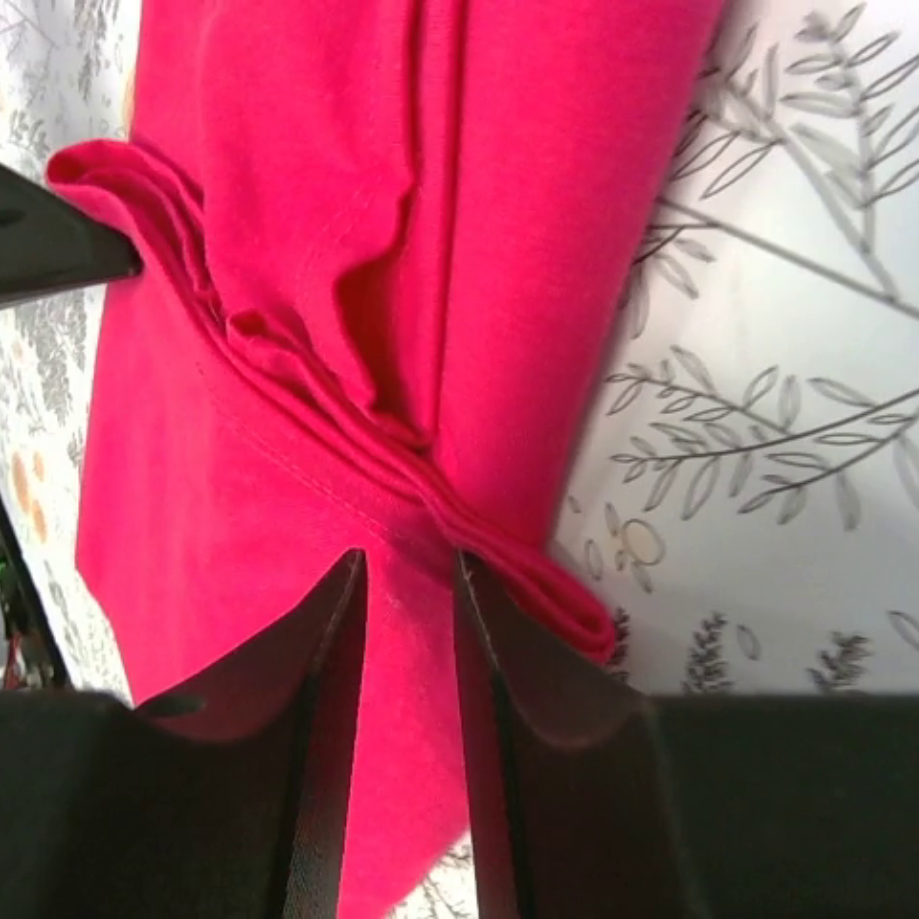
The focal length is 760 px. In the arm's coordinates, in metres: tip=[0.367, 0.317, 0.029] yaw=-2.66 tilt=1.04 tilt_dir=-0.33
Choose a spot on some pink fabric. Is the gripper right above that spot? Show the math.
Pink fabric: pixel (383, 201)
Going straight down, the gripper lands at: (427, 559)
Error right in the image: about -0.010 m
Error up in the image: about 0.070 m
Image right, in the arm's axes = (cos(yaw), sin(yaw)) = (cos(-2.66), sin(-2.66)) = (-0.886, -0.463)
Image up, in the arm's axes = (-sin(yaw), cos(yaw)) = (0.463, -0.886)
Move = error right * image right + error up * image up = -0.010 * (-0.886, -0.463) + 0.070 * (0.463, -0.886) = (0.041, -0.057) m
Target = tip + move = (0.367, 0.317) + (0.041, -0.057) = (0.408, 0.260) m
Distance to move = sqrt(0.041^2 + (-0.057)^2) = 0.070 m
Lined up (within 0.02 m)? 0.070 >= 0.02, so no
